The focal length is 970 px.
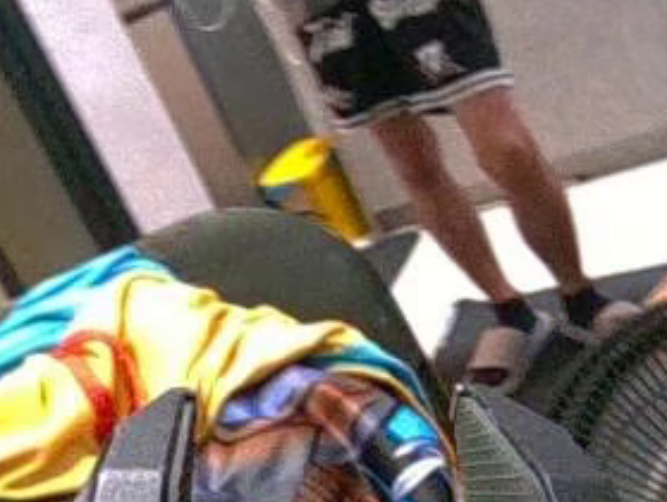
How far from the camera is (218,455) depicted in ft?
1.301

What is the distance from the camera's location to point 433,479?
1.286 ft

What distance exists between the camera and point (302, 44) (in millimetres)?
1470

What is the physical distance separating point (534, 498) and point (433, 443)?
32.2 cm

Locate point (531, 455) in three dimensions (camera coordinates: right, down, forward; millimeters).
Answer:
(19, 20, 95)

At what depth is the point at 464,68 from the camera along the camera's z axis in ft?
4.485

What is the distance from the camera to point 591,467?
94 mm

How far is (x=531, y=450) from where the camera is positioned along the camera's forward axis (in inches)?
3.79

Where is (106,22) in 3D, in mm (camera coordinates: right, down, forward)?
(-316, -316, 1336)

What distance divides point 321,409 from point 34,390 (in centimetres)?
12.5

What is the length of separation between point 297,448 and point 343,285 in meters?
0.333

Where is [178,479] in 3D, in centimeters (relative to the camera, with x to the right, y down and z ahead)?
(-1.4, 2.1, 8.8)

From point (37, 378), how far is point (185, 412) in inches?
13.21

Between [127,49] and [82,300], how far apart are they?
3.070ft

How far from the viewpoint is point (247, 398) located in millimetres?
422

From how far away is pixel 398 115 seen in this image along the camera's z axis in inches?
58.04

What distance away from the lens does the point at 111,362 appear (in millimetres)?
422
